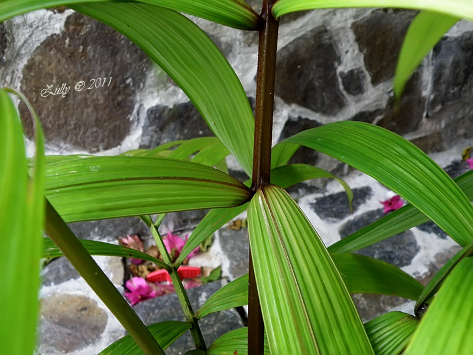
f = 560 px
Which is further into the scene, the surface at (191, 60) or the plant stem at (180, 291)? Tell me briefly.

I'd go with the plant stem at (180, 291).

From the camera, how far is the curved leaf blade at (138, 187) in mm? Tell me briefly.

The camera is 425 mm from the curved leaf blade at (138, 187).

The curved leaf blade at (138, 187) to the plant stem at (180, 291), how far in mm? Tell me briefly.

It's about 216 mm.

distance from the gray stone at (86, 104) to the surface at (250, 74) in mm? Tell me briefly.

280 mm

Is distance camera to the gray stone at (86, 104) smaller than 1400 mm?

Yep

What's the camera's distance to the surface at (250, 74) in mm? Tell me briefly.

960 mm.

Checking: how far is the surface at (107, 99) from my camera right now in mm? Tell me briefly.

916 mm, roughly.

